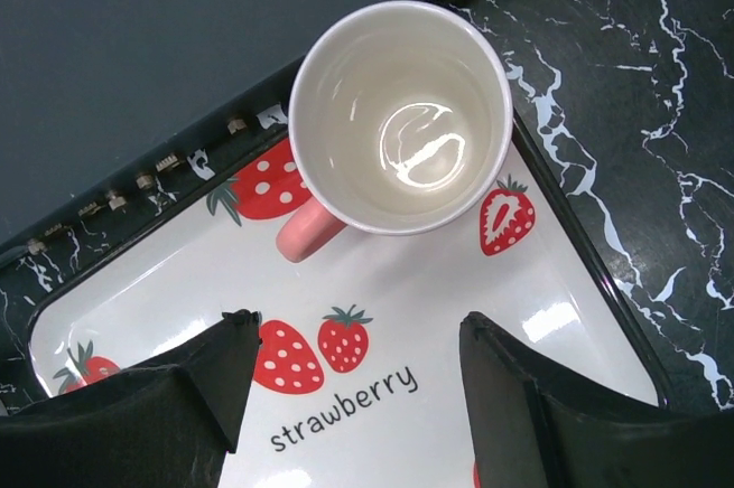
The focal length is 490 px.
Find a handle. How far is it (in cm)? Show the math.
Location: (312, 226)
Edge pixels: (291, 216), (320, 246)
Span in the image = √((320 − 291)² + (246 − 216)²) = 42 px
Real span ≈ 1.8 cm
Depth = focal length × real span ÷ span in the image = 490 × 1.8 ÷ 42 = 21.0 cm
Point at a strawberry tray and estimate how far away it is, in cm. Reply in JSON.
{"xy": [354, 458], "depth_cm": 31.1}
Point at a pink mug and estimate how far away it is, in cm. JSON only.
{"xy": [401, 96], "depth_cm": 26.2}
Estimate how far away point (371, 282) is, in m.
0.292
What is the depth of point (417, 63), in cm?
21.2
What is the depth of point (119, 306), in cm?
32.4
